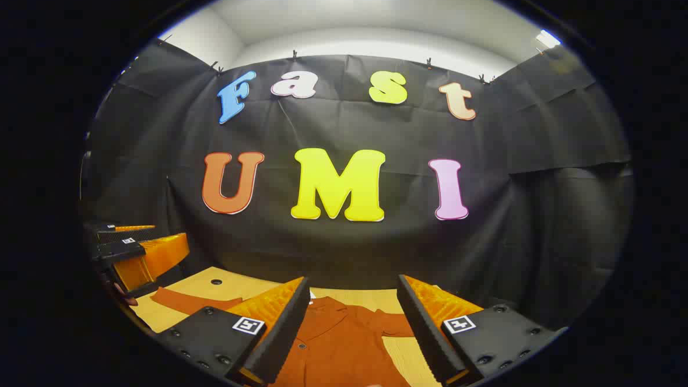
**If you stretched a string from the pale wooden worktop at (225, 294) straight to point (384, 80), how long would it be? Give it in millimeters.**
1308 millimeters

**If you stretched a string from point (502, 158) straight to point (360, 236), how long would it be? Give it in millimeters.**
900 millimeters

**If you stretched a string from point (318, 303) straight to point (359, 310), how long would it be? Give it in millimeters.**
154 millimeters

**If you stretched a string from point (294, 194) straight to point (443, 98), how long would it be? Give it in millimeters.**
925 millimeters

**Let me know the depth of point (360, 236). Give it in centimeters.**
69.6 centimeters

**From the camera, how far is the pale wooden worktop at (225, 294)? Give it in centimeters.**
52.8 centimeters

